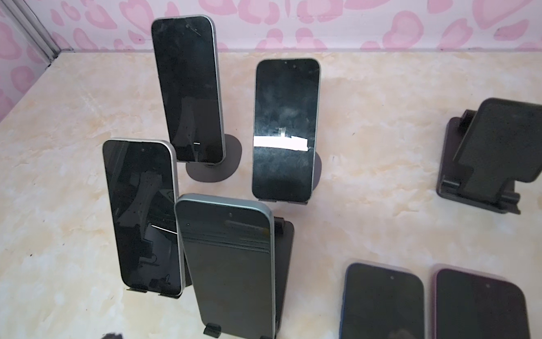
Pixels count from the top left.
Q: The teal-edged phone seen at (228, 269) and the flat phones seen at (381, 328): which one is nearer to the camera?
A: teal-edged phone
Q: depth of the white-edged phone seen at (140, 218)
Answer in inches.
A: 9.8
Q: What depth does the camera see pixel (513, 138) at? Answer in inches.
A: 10.6
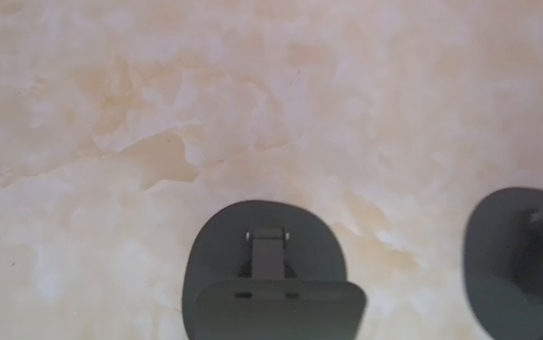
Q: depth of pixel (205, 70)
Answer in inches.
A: 9.7
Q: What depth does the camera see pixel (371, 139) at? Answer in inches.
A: 9.6
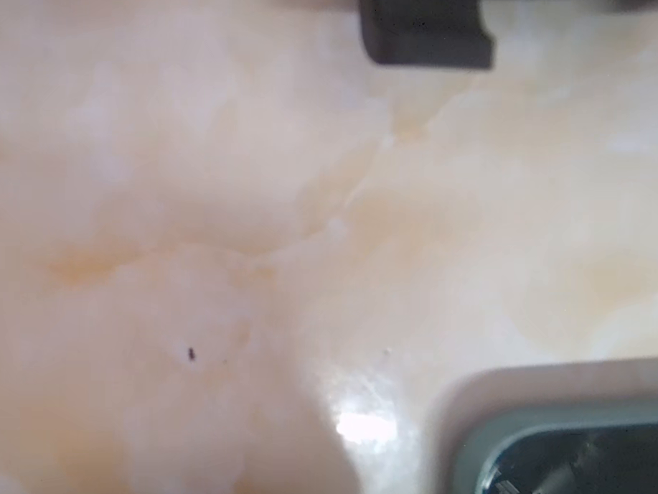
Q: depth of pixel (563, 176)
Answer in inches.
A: 4.3
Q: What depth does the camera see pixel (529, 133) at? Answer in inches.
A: 4.1
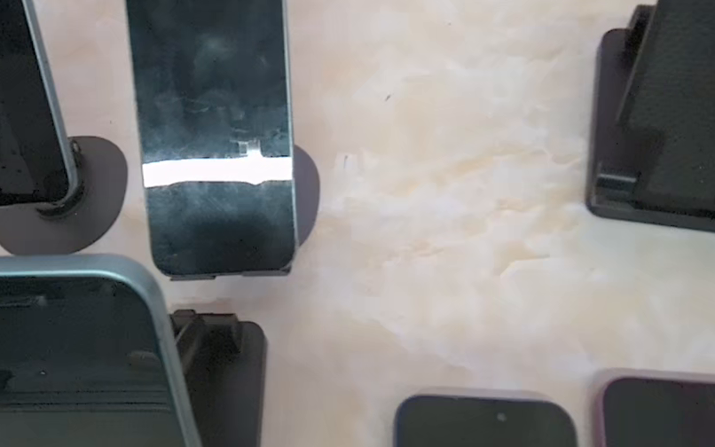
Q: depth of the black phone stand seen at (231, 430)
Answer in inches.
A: 9.9
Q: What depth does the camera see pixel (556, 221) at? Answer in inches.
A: 12.4
